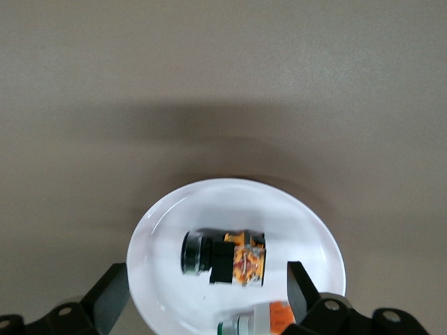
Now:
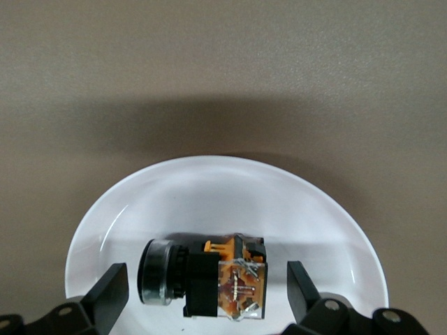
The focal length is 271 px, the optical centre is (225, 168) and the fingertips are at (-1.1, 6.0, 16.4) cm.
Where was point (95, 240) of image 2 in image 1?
[148, 229]
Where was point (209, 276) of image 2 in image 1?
[227, 257]
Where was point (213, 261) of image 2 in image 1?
[230, 247]
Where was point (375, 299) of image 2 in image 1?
[337, 276]
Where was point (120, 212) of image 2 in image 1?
[166, 211]
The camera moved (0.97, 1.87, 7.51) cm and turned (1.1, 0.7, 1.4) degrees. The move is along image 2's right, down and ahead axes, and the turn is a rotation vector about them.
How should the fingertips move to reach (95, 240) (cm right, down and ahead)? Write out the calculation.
Same point in image 1: (148, 229)
Lens distortion: small
With the camera's turn undone = (148, 229) rotated by (-1.1, -0.7, -1.4) degrees = (146, 237)
Shift in x = 146 - 95 = 51 px
Pixels from centre = 146 - 225 = -79 px
Depth = (focal length * move right - pixels from centre * move ahead) / shift = (271 * 0.97 - (-79) * 7.51) / 51 = (262.87 - (-593.29)) / 51 = 856.16 / 51 = 16.8 cm
Right of the camera = (x - centre x) * depth / focal length = (95 - 225) * 16.8 / 271 = -8.1 cm
Down from the camera = (y - centre y) * depth / focal length = (240 - 168) * 16.8 / 271 = 4.5 cm
Offset = (right, down, depth) - fingertips = (-8.1, 4.5, 16.8) - (-1.1, 6.0, 16.4) = (-7.0, -1.5, 0.4) cm
Between the fingers? no
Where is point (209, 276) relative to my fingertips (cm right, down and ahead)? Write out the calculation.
Same point in image 1: (227, 257)
Lens distortion: small
With the camera's turn undone = (227, 257) rotated by (-1.1, -0.7, -1.4) degrees = (226, 263)
Shift in x = 226 - 209 = 17 px
Pixels from centre = 226 - 225 = 1 px
Depth = (focal length * move right - pixels from centre * move ahead) / shift = (271 * 0.97 - 1 * 7.51) / 17 = (262.87 - 7.51) / 17 = 255.36 / 17 = 15.0 cm
Right of the camera = (x - centre x) * depth / focal length = (209 - 225) * 15.0 / 271 = -0.9 cm
Down from the camera = (y - centre y) * depth / focal length = (276 - 168) * 15.0 / 271 = 6.0 cm
Offset = (right, down, depth) - fingertips = (-0.9, 6.0, 15.0) - (-1.1, 6.0, 16.4) = (0.2, 0.0, -1.4) cm
Between the fingers? yes
